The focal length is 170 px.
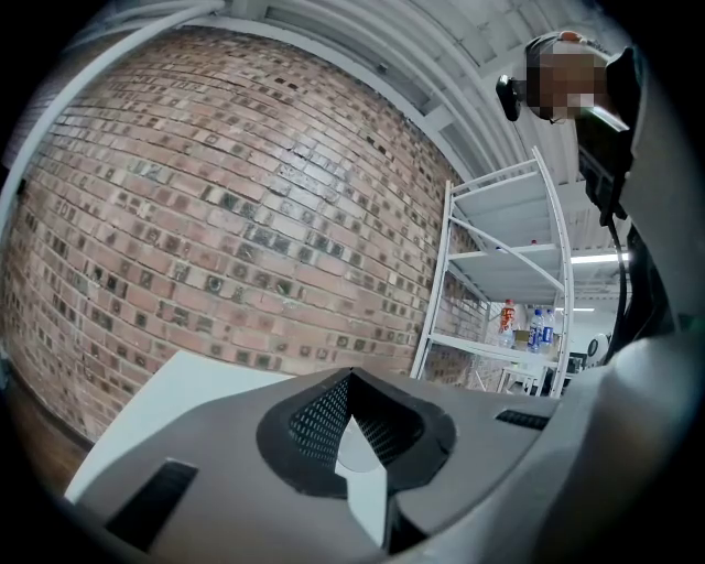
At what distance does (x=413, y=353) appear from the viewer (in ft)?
2.579

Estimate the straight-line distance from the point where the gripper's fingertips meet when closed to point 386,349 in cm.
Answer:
65.2

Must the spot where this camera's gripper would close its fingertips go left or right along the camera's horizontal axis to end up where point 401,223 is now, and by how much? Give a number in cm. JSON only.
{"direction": "right", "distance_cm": 22.9}

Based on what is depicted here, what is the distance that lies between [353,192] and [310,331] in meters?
0.555

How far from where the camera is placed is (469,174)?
1.312 metres

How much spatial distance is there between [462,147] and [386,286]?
5.190ft

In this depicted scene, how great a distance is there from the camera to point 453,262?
848 mm

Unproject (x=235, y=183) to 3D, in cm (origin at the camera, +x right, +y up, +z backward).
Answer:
(-36.8, 30.4, -41.6)

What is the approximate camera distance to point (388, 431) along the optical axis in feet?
0.208

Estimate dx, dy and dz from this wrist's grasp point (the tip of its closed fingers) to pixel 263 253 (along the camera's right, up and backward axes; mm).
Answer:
(-276, 132, -356)

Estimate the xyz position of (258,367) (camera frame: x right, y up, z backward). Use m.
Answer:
(-0.291, -0.272, -0.441)

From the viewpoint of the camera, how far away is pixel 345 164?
0.613 meters

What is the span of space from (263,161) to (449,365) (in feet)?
5.013

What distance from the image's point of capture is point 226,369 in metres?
0.385

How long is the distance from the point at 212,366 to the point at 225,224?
41.8 centimetres

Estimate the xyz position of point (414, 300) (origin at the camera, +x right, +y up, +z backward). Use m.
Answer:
(0.309, -0.101, -0.789)

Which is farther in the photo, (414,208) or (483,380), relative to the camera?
(483,380)

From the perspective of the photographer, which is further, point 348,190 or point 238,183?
point 348,190

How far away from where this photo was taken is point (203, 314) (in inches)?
14.69

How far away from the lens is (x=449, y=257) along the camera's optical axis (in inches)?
32.45

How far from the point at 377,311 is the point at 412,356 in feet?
1.163

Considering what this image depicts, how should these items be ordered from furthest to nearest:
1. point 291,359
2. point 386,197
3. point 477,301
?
point 477,301 → point 386,197 → point 291,359

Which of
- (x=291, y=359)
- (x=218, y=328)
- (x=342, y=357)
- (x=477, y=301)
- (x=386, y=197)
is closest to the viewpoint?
(x=218, y=328)

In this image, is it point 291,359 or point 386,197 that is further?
point 386,197

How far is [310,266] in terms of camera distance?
538 mm

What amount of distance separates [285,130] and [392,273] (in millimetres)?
738

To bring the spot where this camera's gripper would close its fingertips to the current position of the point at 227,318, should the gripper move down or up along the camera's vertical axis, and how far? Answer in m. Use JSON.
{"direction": "down", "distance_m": 0.060}
